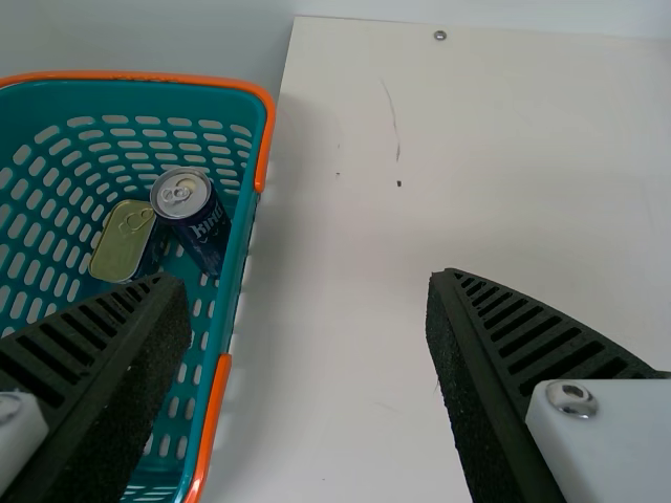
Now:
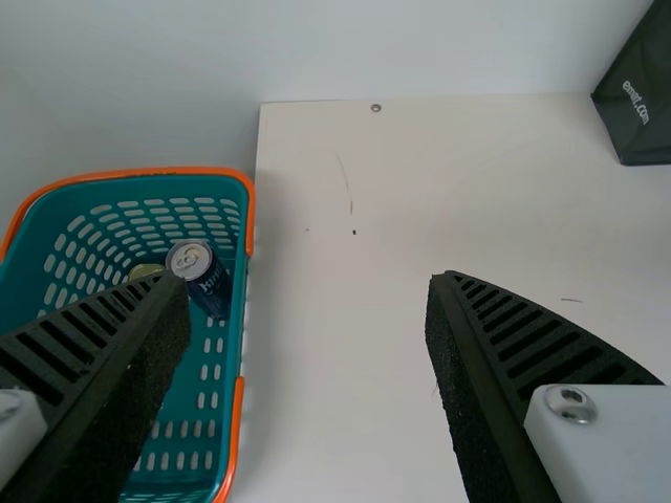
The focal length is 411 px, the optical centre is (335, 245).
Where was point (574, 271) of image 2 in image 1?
out of view
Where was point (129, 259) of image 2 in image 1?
[115, 193]
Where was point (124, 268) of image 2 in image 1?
[108, 203]
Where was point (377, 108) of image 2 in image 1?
[442, 36]
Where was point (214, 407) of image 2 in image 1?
[196, 383]
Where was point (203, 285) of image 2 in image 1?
[196, 229]
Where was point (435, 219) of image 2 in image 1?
[506, 180]
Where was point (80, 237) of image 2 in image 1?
[51, 153]
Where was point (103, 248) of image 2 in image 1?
[82, 174]
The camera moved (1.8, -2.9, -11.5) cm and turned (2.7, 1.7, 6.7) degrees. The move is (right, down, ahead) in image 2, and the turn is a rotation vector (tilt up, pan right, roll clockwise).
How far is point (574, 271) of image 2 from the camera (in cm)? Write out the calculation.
Match in image 1: out of view, so can't triangulate
Depth ≈ 47.1 cm
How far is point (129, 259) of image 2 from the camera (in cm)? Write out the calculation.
Match in image 1: (115, 193)
Lens distortion: small
Corrected for the turn = (115, 193) rotated by (-2.7, -1.7, -6.7) degrees = (96, 239)
Parallax in x = 96 - 129 = -33 px
Pixels from centre = 96 - 335 = -239 px
Depth = (focal length * move right - pixels from centre * move ahead) / parallax = (411 * 1.8 - (-239) * (-11.5)) / (-33) = (739.8 - 2748.5) / (-33) = -2008.7 / (-33) = 60.9 cm
